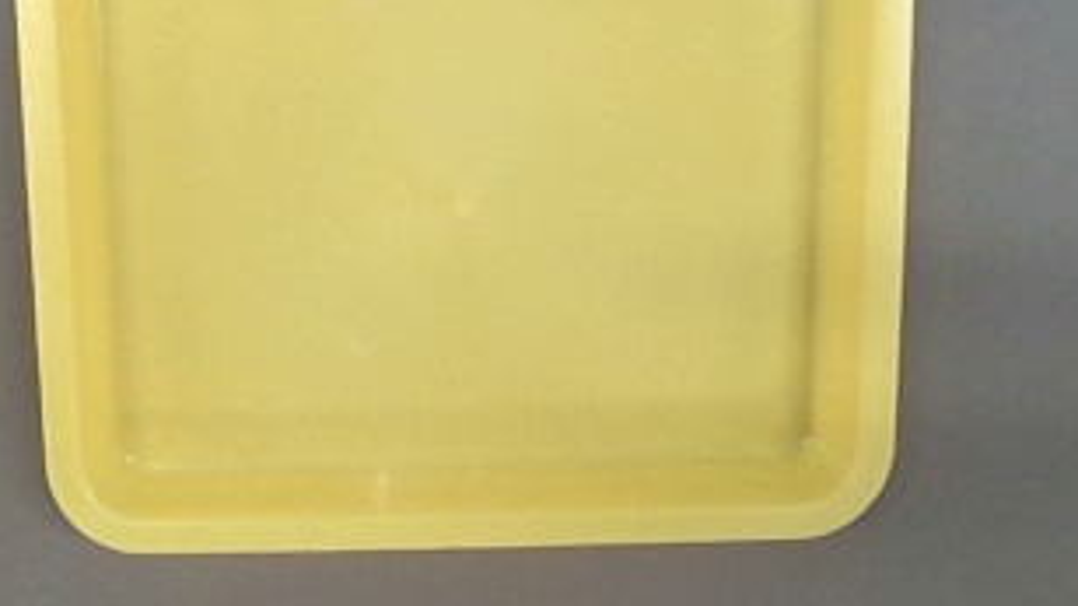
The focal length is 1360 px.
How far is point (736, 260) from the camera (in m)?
0.541
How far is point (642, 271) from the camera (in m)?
0.541
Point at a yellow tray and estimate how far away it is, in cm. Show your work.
Position in the image: (467, 190)
Endpoints: (33, 212), (901, 195)
Apparent size = √((901 − 33)² + (212 − 195)²) = 868 px
Physical size ≈ 32.8 cm
Depth = focal length × physical size ÷ apparent size = 1360 × 32.8 ÷ 868 = 51.4 cm
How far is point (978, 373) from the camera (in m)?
0.547
